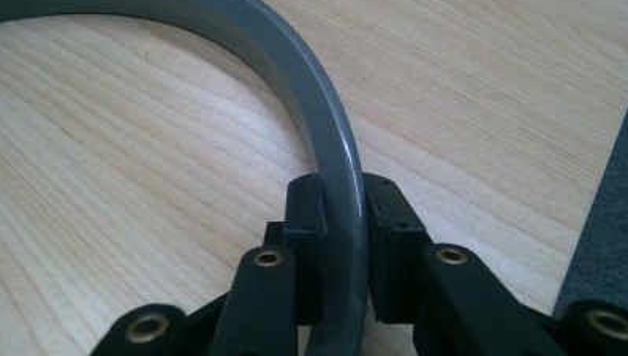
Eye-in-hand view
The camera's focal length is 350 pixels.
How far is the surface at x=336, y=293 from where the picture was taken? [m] about 0.080 metres
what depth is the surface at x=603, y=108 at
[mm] about 143 millimetres
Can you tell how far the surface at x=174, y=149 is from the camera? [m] about 0.129 metres
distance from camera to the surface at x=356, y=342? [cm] about 7.6 centimetres
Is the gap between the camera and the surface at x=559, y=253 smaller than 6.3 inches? yes
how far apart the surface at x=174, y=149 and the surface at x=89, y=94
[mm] about 49 millimetres
